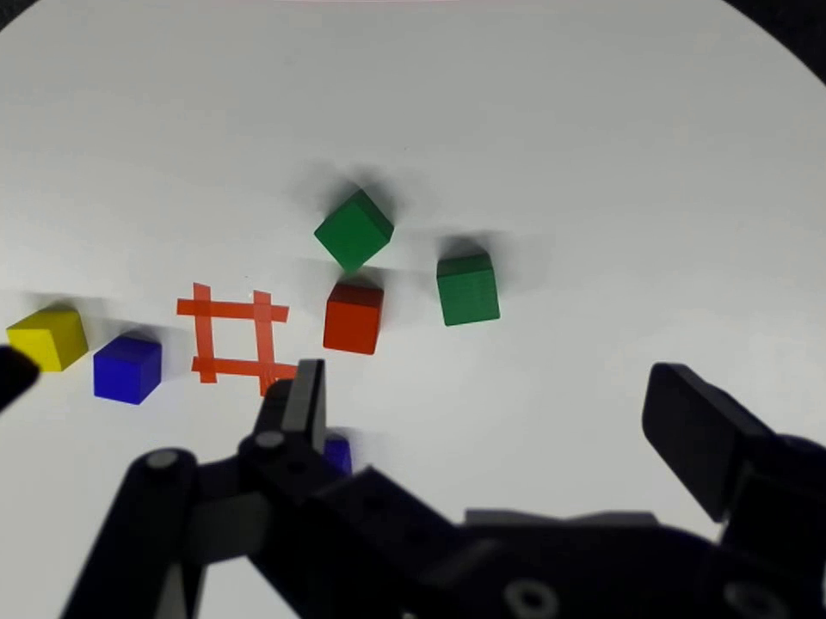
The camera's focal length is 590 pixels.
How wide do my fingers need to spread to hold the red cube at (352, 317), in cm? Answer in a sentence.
The red cube at (352, 317) is roughly 5.0 cm across.
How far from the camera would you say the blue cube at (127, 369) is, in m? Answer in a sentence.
Looking through the camera, the blue cube at (127, 369) is about 0.593 m away.
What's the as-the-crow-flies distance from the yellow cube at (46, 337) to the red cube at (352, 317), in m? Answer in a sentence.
Measured point to point, the yellow cube at (46, 337) and the red cube at (352, 317) are 0.314 m apart.
